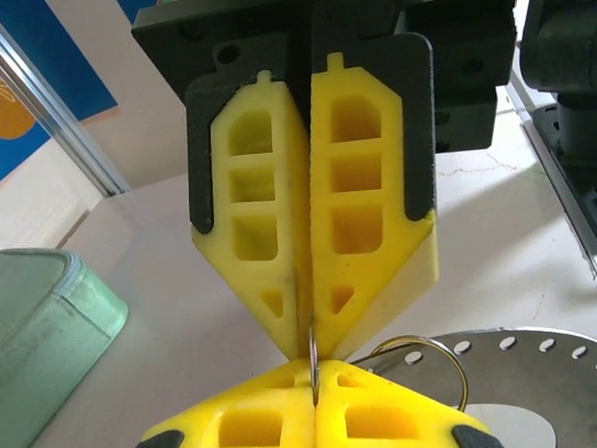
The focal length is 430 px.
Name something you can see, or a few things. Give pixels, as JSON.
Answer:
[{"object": "keyring", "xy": [463, 379]}]

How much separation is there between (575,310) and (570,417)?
17.1cm

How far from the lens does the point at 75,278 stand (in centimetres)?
43.4

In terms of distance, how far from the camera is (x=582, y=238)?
31.8 centimetres

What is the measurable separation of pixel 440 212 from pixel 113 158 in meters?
0.68

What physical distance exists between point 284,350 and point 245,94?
0.06 m

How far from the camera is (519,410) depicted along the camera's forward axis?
24.8cm

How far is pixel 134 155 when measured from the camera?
844mm

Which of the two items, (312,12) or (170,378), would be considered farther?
(170,378)

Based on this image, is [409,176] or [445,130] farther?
[445,130]

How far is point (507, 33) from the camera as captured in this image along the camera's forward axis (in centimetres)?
11.0

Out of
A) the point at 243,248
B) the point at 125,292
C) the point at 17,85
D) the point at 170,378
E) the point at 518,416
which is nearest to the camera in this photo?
the point at 243,248

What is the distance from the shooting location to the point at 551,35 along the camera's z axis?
29.5cm

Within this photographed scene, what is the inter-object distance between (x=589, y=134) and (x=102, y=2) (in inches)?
27.04

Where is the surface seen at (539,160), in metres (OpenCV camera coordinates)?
(0.228, -0.060, 0.400)

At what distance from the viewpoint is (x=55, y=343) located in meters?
0.41

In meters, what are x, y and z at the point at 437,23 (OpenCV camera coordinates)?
(0.037, -0.054, 0.115)

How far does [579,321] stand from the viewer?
272 mm
